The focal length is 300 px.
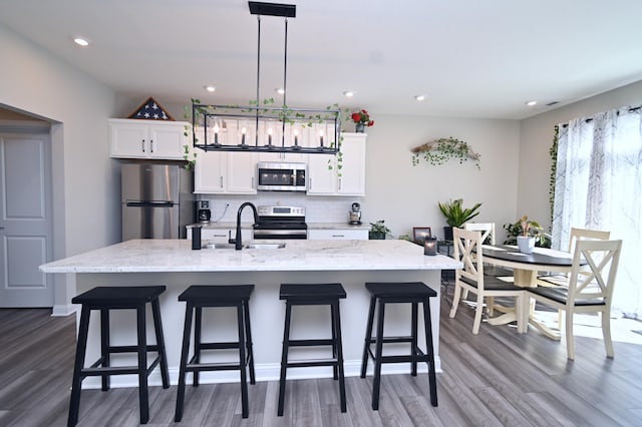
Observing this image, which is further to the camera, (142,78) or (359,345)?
(142,78)

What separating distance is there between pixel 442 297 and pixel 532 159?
2799 millimetres

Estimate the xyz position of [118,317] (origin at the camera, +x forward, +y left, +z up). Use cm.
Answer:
(213, 142, -73)

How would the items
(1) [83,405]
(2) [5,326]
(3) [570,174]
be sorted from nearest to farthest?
(1) [83,405] → (2) [5,326] → (3) [570,174]

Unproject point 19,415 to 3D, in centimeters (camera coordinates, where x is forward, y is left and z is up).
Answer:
(185, 184, -123)

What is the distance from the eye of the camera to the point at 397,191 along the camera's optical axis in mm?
5094

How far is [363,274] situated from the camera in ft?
7.57

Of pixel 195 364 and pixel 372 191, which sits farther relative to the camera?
pixel 372 191

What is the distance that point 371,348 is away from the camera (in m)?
2.36

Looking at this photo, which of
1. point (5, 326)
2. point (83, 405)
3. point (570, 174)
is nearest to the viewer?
point (83, 405)

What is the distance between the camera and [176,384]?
2170 mm

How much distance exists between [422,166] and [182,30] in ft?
12.9

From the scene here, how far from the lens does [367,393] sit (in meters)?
2.11

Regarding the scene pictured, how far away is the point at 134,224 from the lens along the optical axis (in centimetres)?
399

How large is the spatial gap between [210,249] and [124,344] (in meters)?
0.89

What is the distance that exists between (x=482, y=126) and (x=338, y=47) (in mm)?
3512

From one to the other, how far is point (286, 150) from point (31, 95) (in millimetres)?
2575

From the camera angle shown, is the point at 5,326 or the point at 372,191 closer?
the point at 5,326

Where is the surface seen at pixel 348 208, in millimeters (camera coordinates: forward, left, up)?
(4977, -452, 74)

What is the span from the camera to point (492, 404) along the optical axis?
2.00m

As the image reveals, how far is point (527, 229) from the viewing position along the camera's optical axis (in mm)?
3215

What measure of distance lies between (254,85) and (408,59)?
1.88 metres

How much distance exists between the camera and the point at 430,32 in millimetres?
2514
